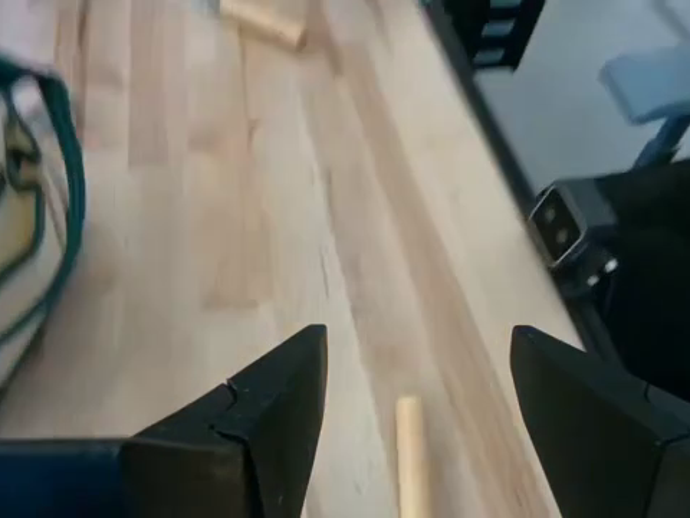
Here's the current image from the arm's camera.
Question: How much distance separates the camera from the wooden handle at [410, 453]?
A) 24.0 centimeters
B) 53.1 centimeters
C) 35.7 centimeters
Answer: A) 24.0 centimeters

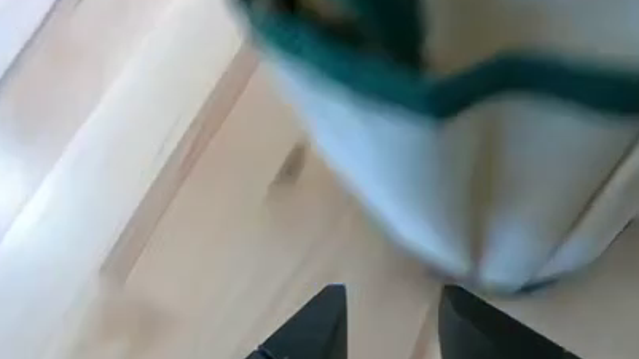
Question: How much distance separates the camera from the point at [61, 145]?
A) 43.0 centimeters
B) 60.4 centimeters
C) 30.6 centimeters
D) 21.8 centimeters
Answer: D) 21.8 centimeters

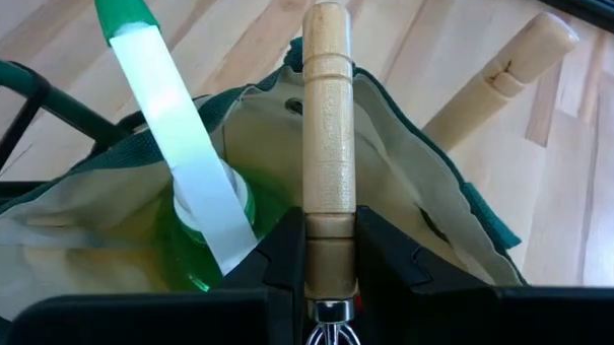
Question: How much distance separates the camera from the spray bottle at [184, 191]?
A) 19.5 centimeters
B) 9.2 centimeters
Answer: B) 9.2 centimeters

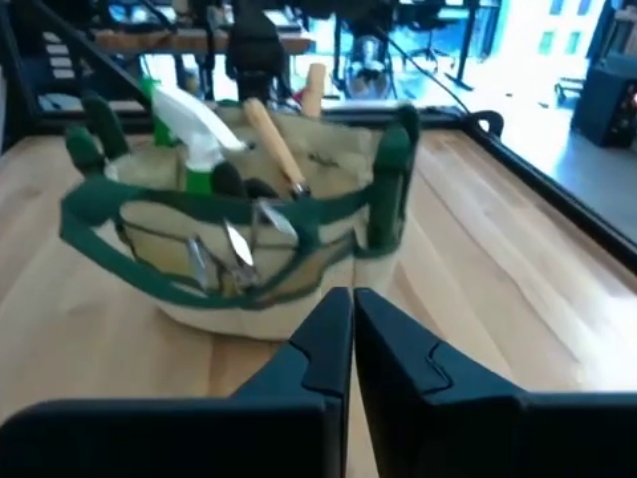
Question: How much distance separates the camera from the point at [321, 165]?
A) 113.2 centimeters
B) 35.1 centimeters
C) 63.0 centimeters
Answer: B) 35.1 centimeters

